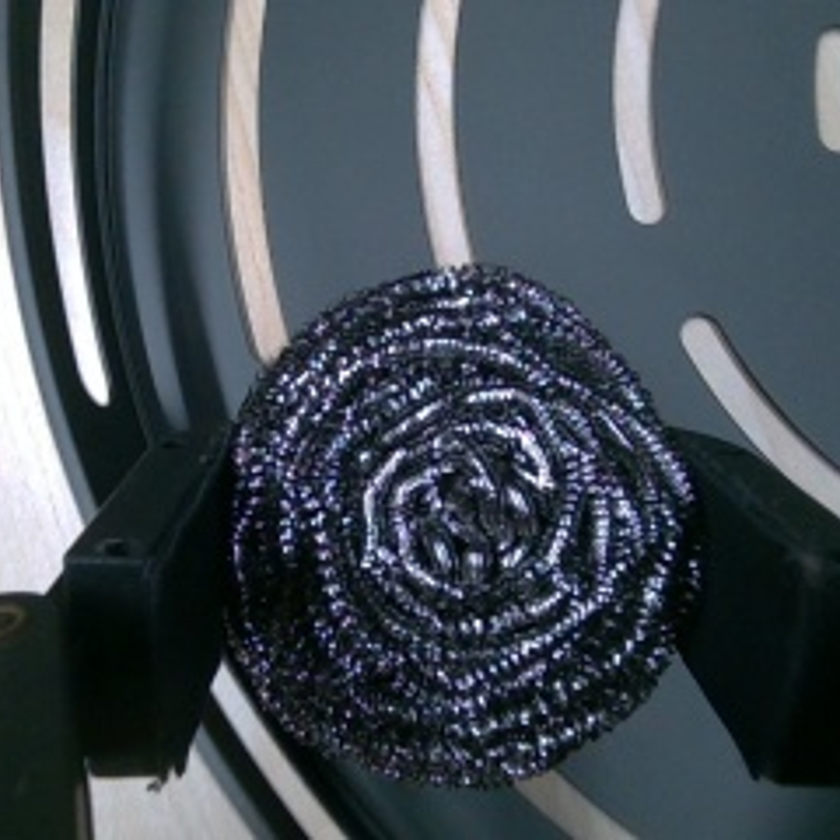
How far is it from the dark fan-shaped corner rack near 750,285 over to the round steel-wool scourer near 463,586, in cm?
11.4 centimeters.
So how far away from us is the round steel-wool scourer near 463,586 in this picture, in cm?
7.2 centimeters.
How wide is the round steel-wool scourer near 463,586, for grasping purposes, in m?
0.047 meters.
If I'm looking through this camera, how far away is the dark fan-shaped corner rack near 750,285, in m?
0.152 meters.
